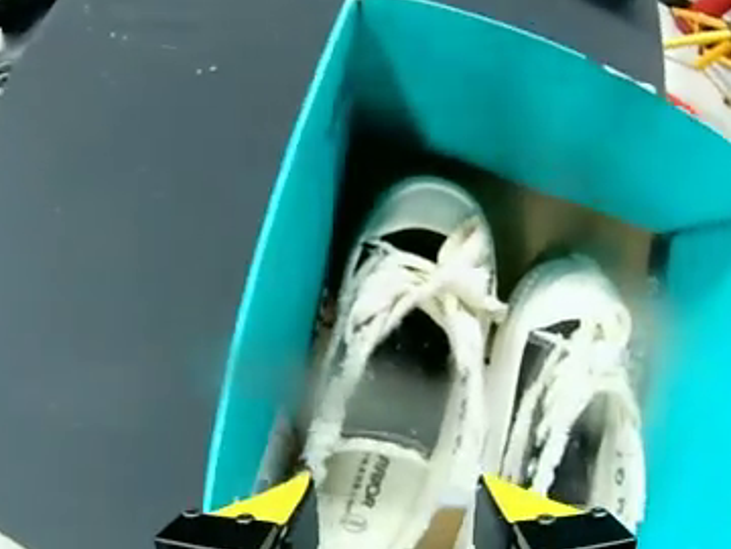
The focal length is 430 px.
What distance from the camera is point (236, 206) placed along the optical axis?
30.1cm

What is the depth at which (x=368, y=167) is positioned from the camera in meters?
0.305

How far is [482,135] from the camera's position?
257 mm

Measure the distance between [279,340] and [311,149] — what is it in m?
0.083

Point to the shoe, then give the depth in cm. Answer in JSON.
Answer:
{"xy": [396, 385], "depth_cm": 21.3}

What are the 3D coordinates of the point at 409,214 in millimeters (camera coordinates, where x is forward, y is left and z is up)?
(245, -25, 35)

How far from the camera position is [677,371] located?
0.239 metres

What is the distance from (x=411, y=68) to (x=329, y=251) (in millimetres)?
125

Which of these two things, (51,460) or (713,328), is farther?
(51,460)

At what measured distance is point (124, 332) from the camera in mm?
283

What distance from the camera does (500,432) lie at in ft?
0.824

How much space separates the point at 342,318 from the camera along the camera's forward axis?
23.1cm

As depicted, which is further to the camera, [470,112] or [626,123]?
[470,112]

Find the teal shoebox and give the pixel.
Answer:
(279, 316)

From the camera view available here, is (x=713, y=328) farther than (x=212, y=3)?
No

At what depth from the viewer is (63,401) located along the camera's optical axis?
27.1 cm

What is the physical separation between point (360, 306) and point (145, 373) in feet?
0.601

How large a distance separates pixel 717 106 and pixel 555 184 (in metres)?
1.795

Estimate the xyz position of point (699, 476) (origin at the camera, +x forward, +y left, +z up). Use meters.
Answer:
(0.186, -0.209, -0.121)
